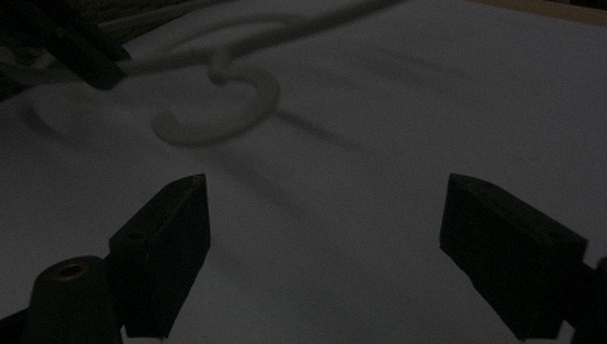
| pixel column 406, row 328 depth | 154 mm |
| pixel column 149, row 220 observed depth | 71 mm |
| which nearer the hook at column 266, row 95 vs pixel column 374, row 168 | Pixel column 374, row 168 |
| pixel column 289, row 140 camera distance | 245 mm |
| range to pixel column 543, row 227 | 69 mm |
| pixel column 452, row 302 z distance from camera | 161 mm |
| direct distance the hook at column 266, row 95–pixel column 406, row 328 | 208 mm |
